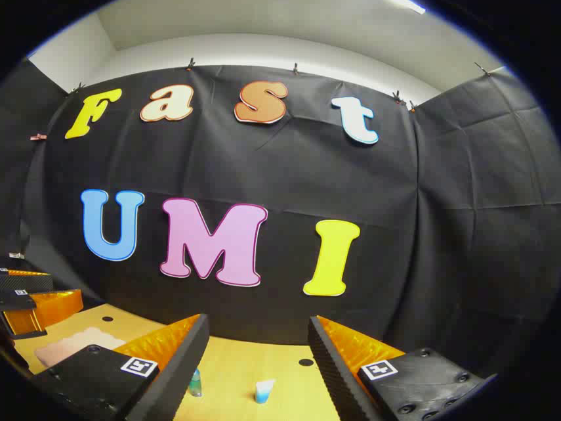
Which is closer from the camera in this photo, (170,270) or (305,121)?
(170,270)

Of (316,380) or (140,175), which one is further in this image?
(140,175)

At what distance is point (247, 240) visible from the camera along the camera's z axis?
0.68 m

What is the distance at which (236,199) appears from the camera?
68.6 cm

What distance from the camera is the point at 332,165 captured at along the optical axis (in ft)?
2.40

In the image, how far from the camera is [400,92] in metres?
0.90

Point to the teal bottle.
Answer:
[195,383]

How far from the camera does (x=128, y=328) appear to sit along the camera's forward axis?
575 millimetres

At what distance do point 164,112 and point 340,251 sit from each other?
932 mm

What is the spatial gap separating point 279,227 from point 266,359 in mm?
568

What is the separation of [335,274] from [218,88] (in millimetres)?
961

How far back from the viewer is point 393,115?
83.0 centimetres

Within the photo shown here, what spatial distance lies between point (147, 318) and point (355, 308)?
34.00 inches

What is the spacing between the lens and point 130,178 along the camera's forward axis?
2.137 feet

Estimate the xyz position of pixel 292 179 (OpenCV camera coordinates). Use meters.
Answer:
(0.044, -0.120, 0.710)

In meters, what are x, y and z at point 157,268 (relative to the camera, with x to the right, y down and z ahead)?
(-0.451, 0.238, 0.649)

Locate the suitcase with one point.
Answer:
[77, 345]

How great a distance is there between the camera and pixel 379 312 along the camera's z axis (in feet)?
2.31
